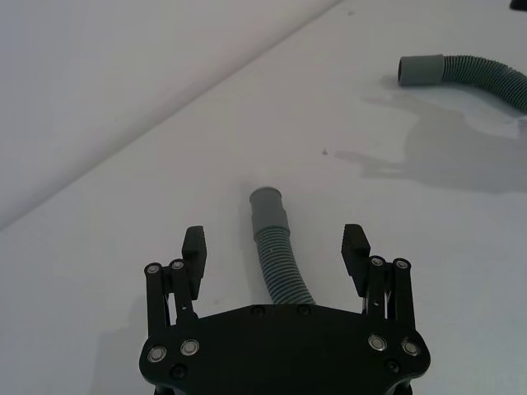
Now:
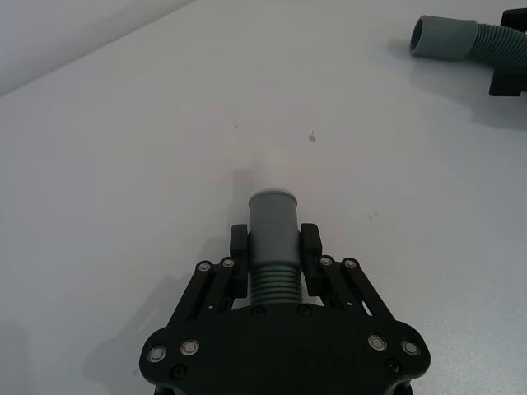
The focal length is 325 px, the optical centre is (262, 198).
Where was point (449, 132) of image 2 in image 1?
[428, 137]
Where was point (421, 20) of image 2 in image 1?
[400, 60]
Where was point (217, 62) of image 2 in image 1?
[253, 110]
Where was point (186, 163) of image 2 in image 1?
[237, 179]
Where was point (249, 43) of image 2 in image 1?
[275, 94]
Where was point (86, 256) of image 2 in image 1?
[179, 240]
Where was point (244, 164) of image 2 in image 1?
[276, 175]
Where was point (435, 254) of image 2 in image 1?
[416, 221]
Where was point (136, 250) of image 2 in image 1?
[209, 234]
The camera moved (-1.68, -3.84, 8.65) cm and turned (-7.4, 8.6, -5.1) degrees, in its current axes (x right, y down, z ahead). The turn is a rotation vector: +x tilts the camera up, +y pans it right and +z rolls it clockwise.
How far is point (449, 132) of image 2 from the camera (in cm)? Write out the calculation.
Match in image 1: (428, 137)
Lens distortion: small
Without the rotation = (428, 137) rotated by (7.4, -8.6, 5.1) degrees = (381, 110)
Parallax in x = 381 - 449 = -68 px
Pixels from centre = 381 - 262 = 119 px
Depth = (focal length * move right - pixels from centre * move ahead) / parallax = (325 * (-1.68) - 119 * 8.65) / (-68) = (-546 - 1029.35) / (-68) = -1575.35 / (-68) = 23.2 cm
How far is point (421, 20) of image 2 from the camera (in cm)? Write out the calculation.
Match in image 1: (400, 60)
Lens distortion: small
Without the rotation = (400, 60) rotated by (7.4, -8.6, 5.1) degrees = (365, 28)
Parallax in x = 365 - 421 = -56 px
Pixels from centre = 365 - 262 = 103 px
Depth = (focal length * move right - pixels from centre * move ahead) / parallax = (325 * (-1.68) - 103 * 8.65) / (-56) = (-546 - 890.95) / (-56) = -1436.95 / (-56) = 25.7 cm
